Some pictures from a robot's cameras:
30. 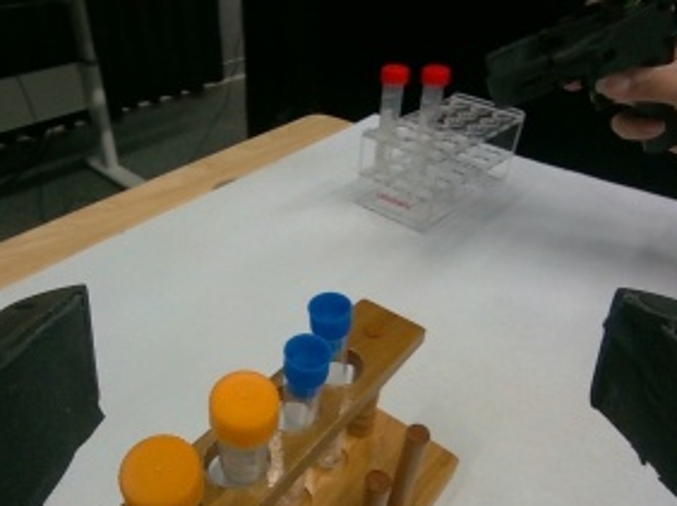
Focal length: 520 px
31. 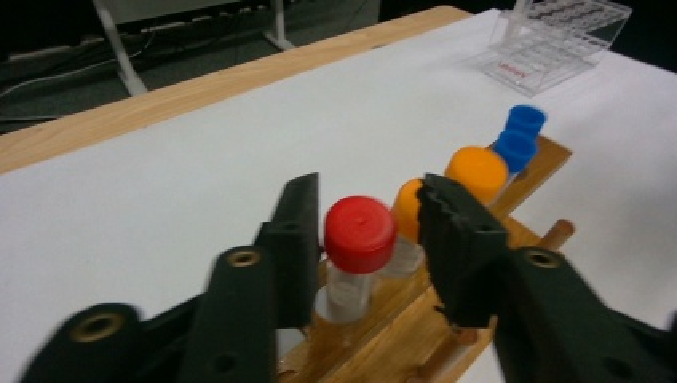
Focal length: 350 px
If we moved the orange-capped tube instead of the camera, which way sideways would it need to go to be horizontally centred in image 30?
right
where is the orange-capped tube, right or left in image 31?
right
